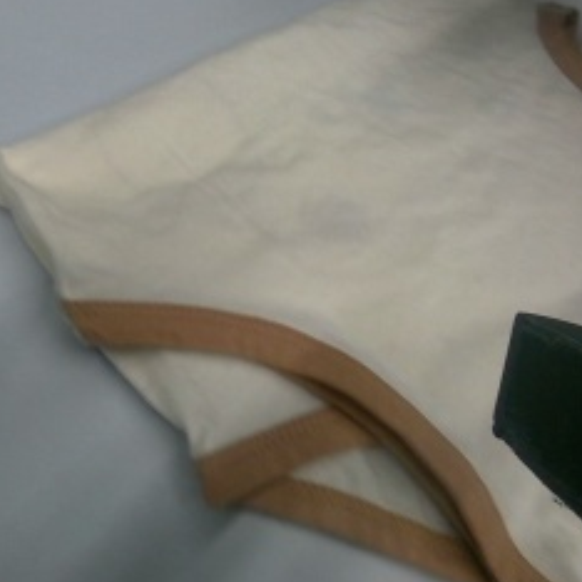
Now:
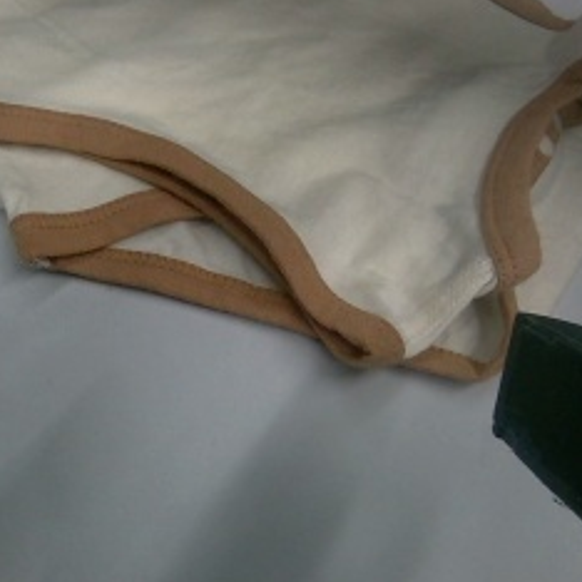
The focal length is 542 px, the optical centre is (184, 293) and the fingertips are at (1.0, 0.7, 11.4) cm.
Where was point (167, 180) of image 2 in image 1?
[343, 401]
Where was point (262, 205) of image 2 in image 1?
[443, 439]
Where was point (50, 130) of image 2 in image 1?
[228, 336]
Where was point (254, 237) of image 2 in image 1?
[436, 480]
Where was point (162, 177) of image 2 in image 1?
[339, 398]
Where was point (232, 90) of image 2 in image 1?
[403, 284]
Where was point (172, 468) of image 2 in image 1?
out of view
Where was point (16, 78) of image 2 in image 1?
[190, 269]
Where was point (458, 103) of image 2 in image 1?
out of view
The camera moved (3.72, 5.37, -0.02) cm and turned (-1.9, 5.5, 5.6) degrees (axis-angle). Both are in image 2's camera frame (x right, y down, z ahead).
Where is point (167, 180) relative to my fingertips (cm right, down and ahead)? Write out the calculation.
Match in image 1: (343, 401)
Lens distortion: small
Without the rotation = (343, 401) rotated by (1.9, -5.5, -5.6) degrees = (296, 367)
Parallax in y = 367 − 180 = 187 px
Pixels from centre = 367 − 293 = 74 px
Depth = (focal length × move down − pixels from centre × move ahead) ÷ parallax = (542 × 5.37 − 74 × (-0.02)) ÷ 187 = (2910.54 − (-1.48)) ÷ 187 = 2912.02 ÷ 187 = 15.6 cm
Right of the camera = (x − centre x) × depth ÷ focal length = (167 − 184) × 15.6 ÷ 542 = -0.5 cm
Down from the camera = (y − centre y) × depth ÷ focal length = (180 − 293) × 15.6 ÷ 542 = -3.3 cm
Offset = (right, down, depth) − fingertips = (-0.5, -3.3, 15.6) − (1.0, 0.7, 11.4) = (-1.5, -4.0, 4.2) cm
Between the fingers? no
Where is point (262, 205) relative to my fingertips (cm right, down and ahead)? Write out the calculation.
Match in image 1: (443, 439)
Lens distortion: small
Without the rotation = (443, 439) rotated by (1.9, -5.5, -5.6) degrees = (391, 392)
Parallax in y = 392 − 205 = 187 px
Pixels from centre = 392 − 293 = 99 px
Depth = (focal length × move down − pixels from centre × move ahead) ÷ parallax = (542 × 5.37 − 99 × (-0.02)) ÷ 187 = (2910.54 − (-1.98)) ÷ 187 = 2912.52 ÷ 187 = 15.6 cm
Right of the camera = (x − centre x) × depth ÷ focal length = (262 − 184) × 15.6 ÷ 542 = 2.2 cm
Down from the camera = (y − centre y) × depth ÷ focal length = (205 − 293) × 15.6 ÷ 542 = -2.5 cm
Offset = (right, down, depth) − fingertips = (2.2, -2.5, 15.6) − (1.0, 0.7, 11.4) = (1.2, -3.2, 4.2) cm
Between the fingers? no
